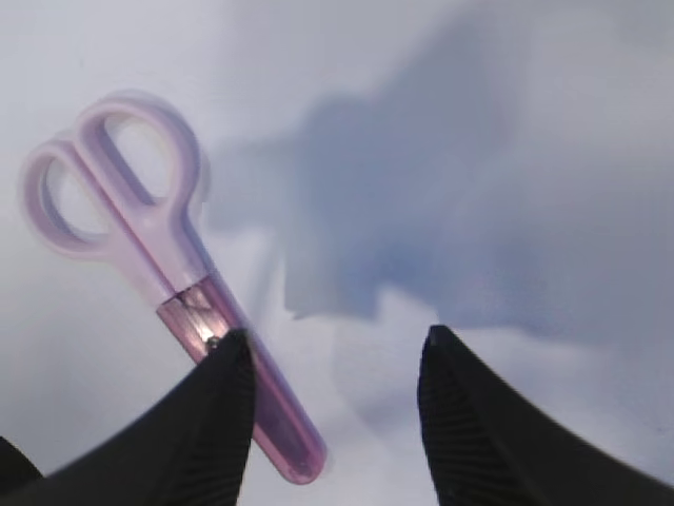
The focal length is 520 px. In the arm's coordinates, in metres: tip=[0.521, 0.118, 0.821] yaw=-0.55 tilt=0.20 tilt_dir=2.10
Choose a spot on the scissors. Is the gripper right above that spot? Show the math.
Scissors: pixel (151, 242)
Where the gripper would land: (349, 292)
Offset right in the image ≈ -0.059 m
Offset up in the image ≈ 0.012 m
Image right, in the arm's axes = (cos(yaw), sin(yaw)) = (cos(-0.55), sin(-0.55)) = (0.853, -0.523)
Image up, in the arm's axes = (-sin(yaw), cos(yaw)) = (0.523, 0.853)
Move = offset right · image right + offset up · image up = -0.059 · (0.853, -0.523) + 0.012 · (0.523, 0.853) = (-0.044, 0.041) m
Target = tip + move = (0.521, 0.118) + (-0.044, 0.041) = (0.477, 0.159) m
Distance to move = √((-0.044)² + 0.041²) = 0.060 m
Lined up (within 0.02 m)? 0.060 ≥ 0.02, so no
